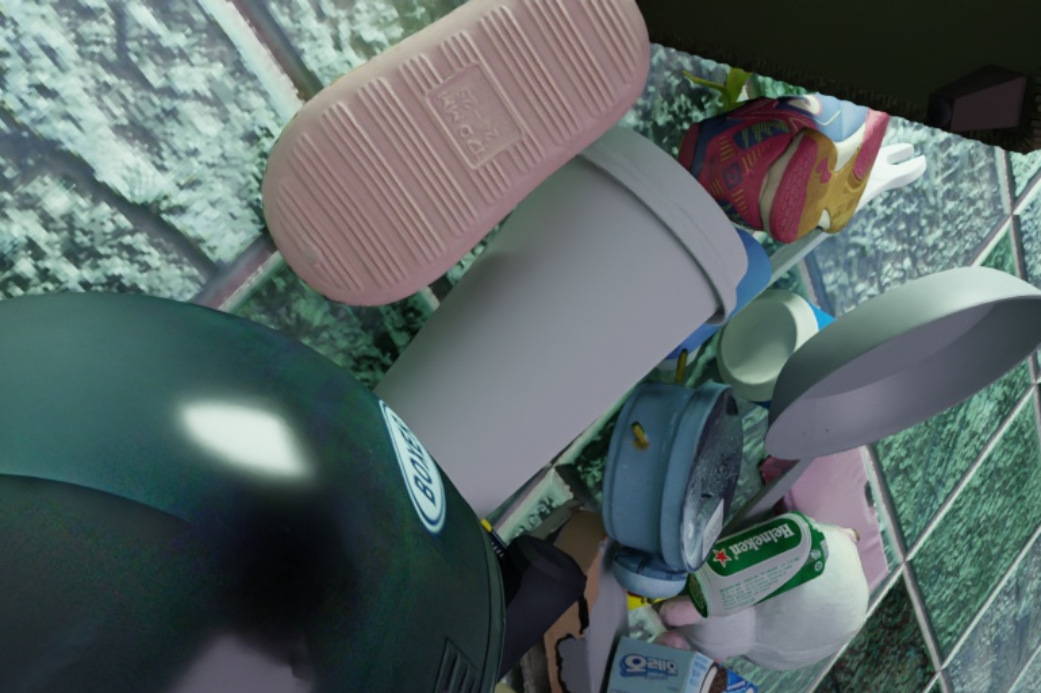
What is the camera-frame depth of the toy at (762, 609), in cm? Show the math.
Edges: (660, 606), (869, 605)
Real span parallel to the image plane: about 16.3 cm
Apparent span = sqrt((869 - 660)^2 + (606 - 605)^2) = 209 px
Focal length: about 1240 px
Depth = focal length * real span / apparent span = 1240 * 16.3 / 209 = 96.7 cm
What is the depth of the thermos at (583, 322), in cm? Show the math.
Edges: (411, 432), (701, 187)
Real span parallel to the image plane: about 20.0 cm
Apparent span = sqrt((701 - 411)^2 + (432 - 187)^2) = 380 px
Depth = focal length * real span / apparent span = 1240 * 20.0 / 380 = 65.3 cm
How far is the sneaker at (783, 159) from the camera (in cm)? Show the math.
Edges: (678, 153), (878, 153)
Real span parallel to the image plane: about 12.7 cm
Apparent span = 878 - 678 = 200 px
Depth = focal length * real span / apparent span = 1240 * 12.7 / 200 = 78.7 cm
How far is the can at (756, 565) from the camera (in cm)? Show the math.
Edges: (685, 593), (824, 534)
Real span parallel to the image plane: about 10.8 cm
Apparent span = sqrt((824 - 685)^2 + (593 - 534)^2) = 151 px
Depth = focal length * real span / apparent span = 1240 * 10.8 / 151 = 88.7 cm
